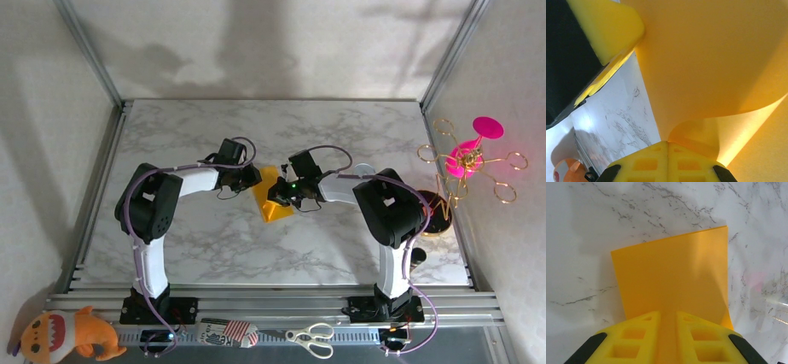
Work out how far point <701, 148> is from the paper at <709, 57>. 5.6 cm
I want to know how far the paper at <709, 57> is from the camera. 7.4 cm
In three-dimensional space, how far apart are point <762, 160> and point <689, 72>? 5.7 cm
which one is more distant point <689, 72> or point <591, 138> point <591, 138>
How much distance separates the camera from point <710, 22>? 6.9 cm
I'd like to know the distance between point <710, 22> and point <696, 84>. 3.2 cm
